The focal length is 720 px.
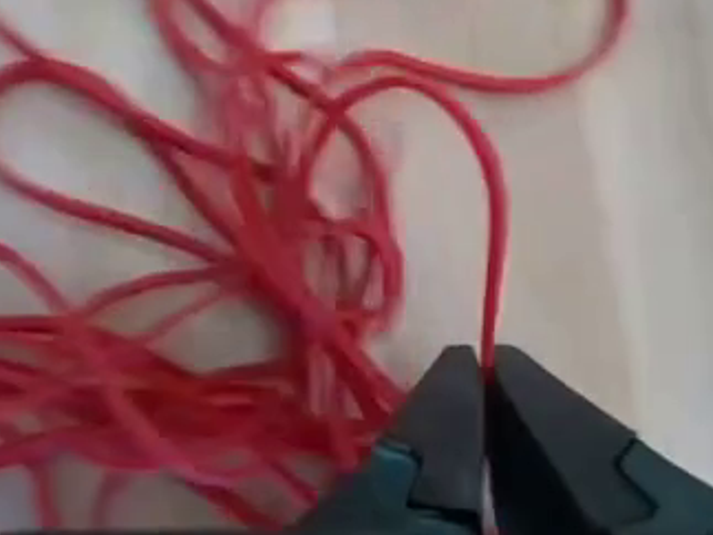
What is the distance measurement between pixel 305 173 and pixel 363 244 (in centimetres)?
1.6

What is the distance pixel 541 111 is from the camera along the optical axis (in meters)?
0.14

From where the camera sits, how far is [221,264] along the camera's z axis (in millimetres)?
122

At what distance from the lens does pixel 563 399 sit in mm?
84

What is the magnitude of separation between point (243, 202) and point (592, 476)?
3.02 inches

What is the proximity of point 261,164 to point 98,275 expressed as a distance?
0.03 m

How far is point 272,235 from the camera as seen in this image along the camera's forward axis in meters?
0.12

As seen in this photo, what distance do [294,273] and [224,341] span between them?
0.02m

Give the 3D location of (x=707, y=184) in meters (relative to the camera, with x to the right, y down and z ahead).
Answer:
(0.076, -0.018, 0.149)

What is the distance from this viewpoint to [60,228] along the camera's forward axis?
0.386 ft

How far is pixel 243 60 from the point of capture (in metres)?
0.13

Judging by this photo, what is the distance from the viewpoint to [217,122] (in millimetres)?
125

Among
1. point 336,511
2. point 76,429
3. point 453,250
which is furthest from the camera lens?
point 453,250

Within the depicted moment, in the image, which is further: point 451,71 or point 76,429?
point 451,71

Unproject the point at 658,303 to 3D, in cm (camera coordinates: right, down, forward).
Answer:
(6.2, 0.7, 14.3)

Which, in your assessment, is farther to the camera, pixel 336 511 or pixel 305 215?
pixel 305 215

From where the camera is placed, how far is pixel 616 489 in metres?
0.06
